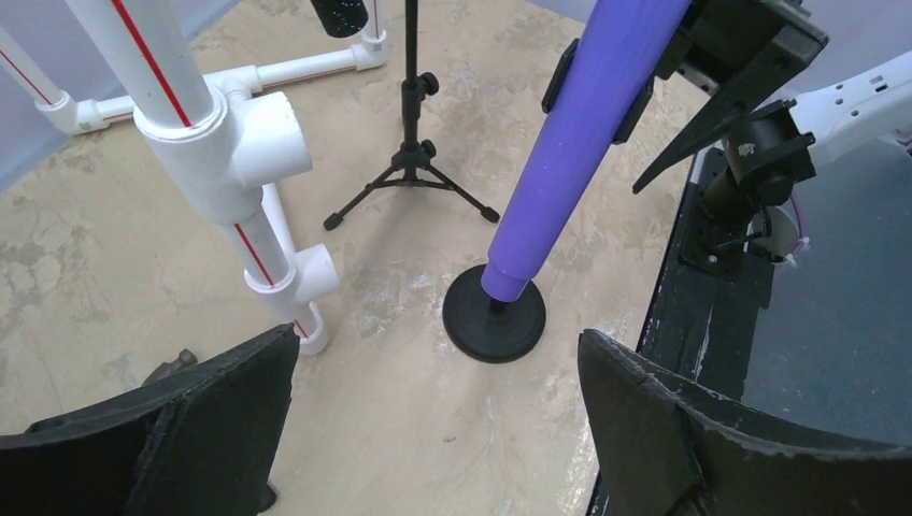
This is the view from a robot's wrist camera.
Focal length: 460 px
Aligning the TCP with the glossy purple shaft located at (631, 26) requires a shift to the right.
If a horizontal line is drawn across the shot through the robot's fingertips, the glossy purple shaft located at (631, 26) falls above it.
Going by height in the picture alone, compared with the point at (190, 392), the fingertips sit higher.
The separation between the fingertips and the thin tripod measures 38.6 centimetres.
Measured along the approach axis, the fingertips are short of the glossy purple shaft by 10.9 centimetres.
